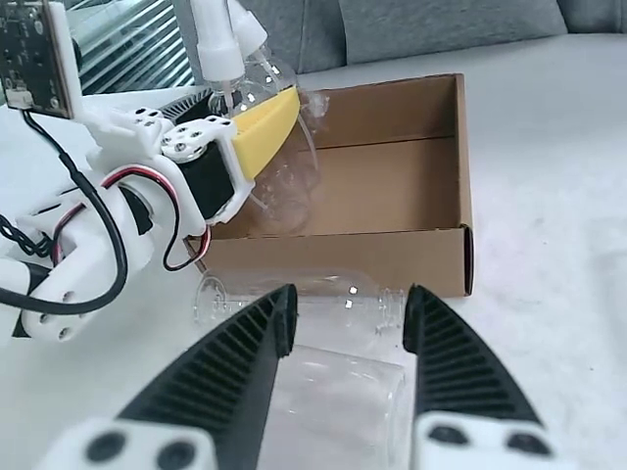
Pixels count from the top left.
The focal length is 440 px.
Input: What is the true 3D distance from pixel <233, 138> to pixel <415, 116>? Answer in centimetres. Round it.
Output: 20 cm
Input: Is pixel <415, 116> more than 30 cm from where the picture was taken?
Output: yes
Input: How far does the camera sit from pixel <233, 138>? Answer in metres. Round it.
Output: 0.22 m
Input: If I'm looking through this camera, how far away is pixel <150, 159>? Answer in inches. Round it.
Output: 8 in
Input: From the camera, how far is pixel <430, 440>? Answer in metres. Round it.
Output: 0.07 m
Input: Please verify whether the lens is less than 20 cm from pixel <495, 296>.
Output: no
